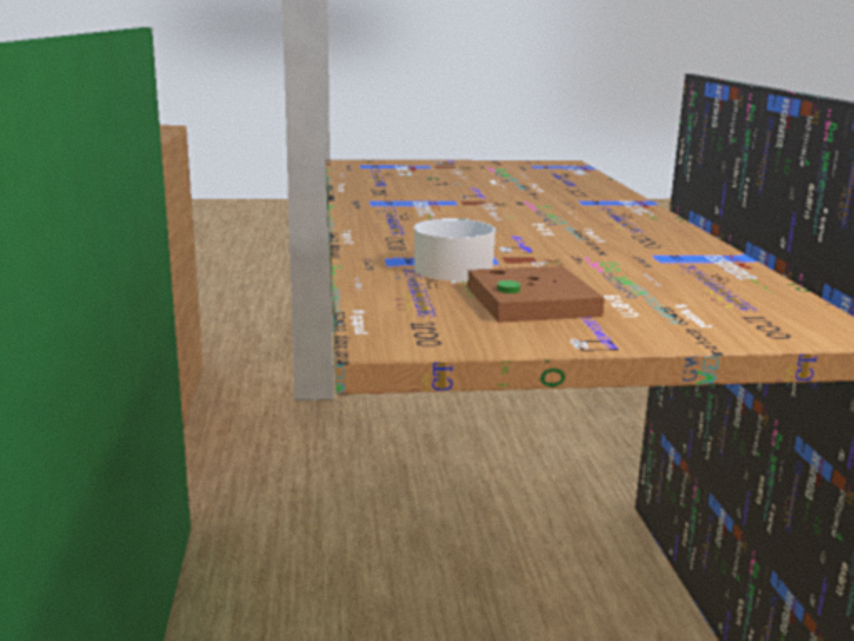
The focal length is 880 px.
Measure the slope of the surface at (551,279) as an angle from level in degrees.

0

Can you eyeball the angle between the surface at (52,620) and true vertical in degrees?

0

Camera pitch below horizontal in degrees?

19

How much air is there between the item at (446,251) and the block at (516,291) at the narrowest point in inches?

1.0

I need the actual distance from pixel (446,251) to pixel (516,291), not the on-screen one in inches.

4.9

